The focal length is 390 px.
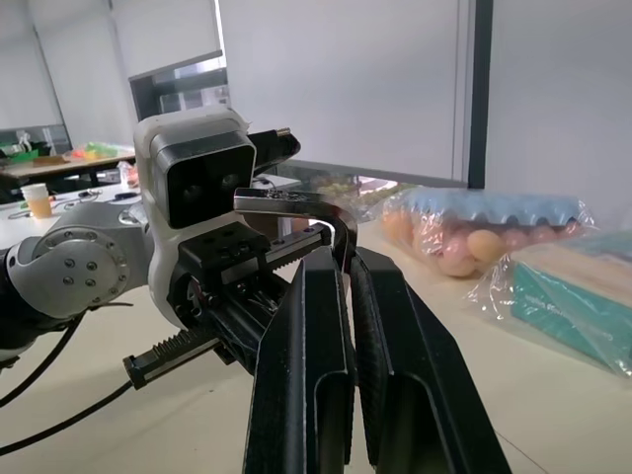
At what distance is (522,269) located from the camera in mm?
423

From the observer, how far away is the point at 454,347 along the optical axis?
6.5cm

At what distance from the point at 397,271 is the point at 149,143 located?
13.2 cm

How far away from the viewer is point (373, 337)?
0.067 m

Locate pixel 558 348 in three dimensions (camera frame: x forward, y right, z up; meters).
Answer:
(0.382, 0.245, -0.110)

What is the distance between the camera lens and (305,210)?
0.107 m

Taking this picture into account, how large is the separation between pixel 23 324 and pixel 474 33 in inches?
38.62

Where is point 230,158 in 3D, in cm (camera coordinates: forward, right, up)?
(17.6, -3.6, 3.5)

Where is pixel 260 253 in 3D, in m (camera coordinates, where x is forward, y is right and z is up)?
(0.175, -0.022, -0.007)

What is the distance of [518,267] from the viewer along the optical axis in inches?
16.86

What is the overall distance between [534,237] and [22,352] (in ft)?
1.868

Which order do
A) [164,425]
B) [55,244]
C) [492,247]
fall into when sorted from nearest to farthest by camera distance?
[55,244] < [164,425] < [492,247]

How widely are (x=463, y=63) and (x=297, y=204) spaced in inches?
38.01

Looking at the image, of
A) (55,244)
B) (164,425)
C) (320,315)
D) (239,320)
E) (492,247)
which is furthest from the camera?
(492,247)

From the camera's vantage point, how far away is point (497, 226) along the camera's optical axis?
1.730 ft

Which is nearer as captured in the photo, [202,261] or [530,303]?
[202,261]

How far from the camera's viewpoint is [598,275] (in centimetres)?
38.7

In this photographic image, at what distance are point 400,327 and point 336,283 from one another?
15mm

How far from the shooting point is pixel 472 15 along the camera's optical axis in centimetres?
86.1

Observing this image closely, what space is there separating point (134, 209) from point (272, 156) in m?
0.102

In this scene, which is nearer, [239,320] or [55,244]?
[239,320]

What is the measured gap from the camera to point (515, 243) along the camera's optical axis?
515 millimetres

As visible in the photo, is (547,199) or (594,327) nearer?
(594,327)
